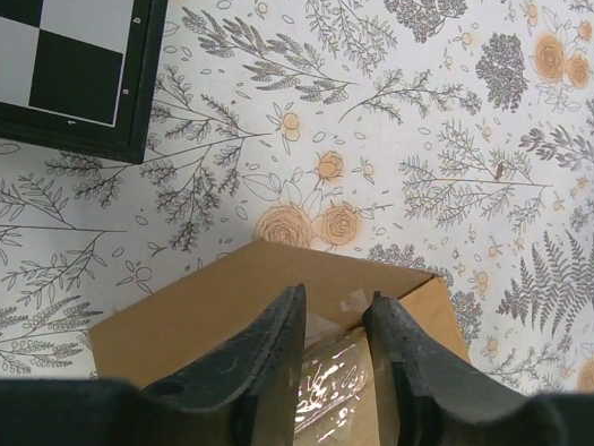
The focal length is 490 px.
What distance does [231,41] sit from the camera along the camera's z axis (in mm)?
292

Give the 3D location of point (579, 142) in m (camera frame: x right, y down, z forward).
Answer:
(0.262, -0.076, 0.428)

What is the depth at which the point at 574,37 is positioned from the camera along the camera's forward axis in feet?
1.372

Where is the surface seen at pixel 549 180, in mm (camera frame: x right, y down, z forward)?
(225, -38, 413)

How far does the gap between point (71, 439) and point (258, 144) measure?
27.6 centimetres

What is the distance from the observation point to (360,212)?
1.092ft

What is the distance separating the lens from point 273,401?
2.88 inches

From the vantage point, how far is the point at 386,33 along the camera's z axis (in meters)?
0.336

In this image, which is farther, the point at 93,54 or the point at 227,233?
the point at 227,233

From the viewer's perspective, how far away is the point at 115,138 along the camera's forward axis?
24.9cm

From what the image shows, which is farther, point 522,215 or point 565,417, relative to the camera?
point 522,215

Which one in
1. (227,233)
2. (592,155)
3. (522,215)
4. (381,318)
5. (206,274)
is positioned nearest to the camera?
(381,318)

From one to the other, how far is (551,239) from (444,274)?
5.10 inches

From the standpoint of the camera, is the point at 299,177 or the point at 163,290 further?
the point at 299,177

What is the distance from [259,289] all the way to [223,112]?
0.120 metres

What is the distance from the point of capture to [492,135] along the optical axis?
381 mm

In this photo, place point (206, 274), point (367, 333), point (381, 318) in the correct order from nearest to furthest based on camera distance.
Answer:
point (381, 318), point (367, 333), point (206, 274)

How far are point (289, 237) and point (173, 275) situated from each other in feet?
0.243

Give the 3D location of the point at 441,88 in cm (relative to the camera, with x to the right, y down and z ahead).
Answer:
(10.8, -10.0, 35.8)

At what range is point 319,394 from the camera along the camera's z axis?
14.0 cm

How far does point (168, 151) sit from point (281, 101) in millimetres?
75

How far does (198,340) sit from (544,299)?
346 mm

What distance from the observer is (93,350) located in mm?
241
